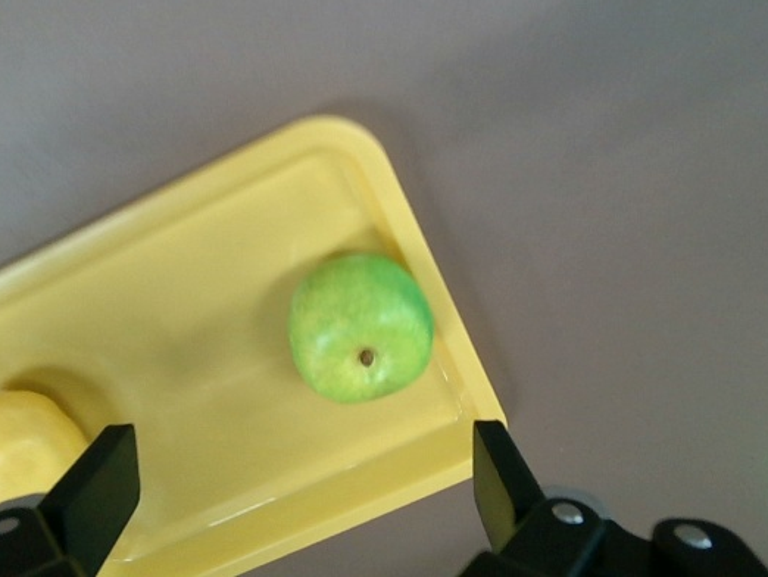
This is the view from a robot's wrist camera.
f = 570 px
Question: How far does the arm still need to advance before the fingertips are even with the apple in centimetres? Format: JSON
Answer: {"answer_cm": 14.2}

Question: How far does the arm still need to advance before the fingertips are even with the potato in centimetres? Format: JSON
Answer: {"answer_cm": 15.3}

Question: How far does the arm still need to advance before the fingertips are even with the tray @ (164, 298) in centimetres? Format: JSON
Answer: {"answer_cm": 18.7}

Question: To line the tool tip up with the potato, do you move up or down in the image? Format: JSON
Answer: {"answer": "down"}

